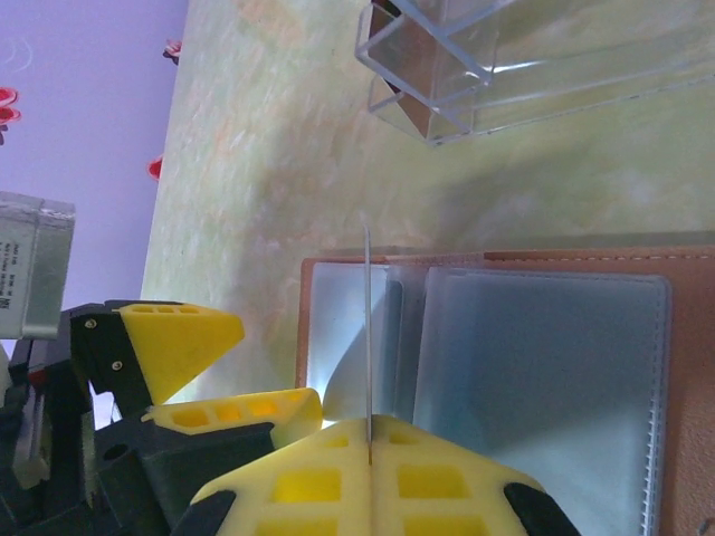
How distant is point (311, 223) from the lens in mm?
215

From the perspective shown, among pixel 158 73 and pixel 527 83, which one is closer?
pixel 527 83

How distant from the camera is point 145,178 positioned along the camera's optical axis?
2.050 ft

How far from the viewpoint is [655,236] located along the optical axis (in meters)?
0.092

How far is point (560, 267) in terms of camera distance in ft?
0.346

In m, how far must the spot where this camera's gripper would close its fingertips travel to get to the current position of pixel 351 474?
0.025

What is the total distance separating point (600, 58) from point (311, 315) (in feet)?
0.463

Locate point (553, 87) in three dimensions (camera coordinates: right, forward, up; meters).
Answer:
(0.052, 0.116, 0.049)

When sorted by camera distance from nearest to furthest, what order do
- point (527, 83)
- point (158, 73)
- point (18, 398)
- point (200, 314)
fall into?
point (527, 83) → point (18, 398) → point (200, 314) → point (158, 73)

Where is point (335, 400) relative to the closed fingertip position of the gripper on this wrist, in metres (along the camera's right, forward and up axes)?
(-0.011, 0.074, -0.014)

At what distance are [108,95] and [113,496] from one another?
634 millimetres

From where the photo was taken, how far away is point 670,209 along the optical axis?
9.0 cm

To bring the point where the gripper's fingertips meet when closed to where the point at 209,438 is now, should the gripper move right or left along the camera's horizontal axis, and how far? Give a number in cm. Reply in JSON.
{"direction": "left", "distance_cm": 4.5}

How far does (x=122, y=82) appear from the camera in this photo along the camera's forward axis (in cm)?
60.3

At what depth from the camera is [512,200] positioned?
122mm

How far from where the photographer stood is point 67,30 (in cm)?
56.6

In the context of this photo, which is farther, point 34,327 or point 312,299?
point 312,299

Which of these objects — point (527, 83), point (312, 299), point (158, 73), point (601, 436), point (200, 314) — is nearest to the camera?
point (601, 436)

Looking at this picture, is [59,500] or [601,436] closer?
[601,436]

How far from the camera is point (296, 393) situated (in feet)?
0.530

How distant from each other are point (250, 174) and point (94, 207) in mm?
416

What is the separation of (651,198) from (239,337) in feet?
0.696

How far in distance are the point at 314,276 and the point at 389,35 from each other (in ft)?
0.401

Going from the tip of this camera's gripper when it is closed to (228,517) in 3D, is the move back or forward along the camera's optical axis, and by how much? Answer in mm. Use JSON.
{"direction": "back", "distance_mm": 35}

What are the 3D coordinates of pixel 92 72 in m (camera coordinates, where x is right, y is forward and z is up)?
(-0.364, 0.583, 0.267)

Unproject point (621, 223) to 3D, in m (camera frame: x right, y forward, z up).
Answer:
(0.059, 0.098, 0.010)

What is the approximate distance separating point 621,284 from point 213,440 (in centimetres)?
11.2
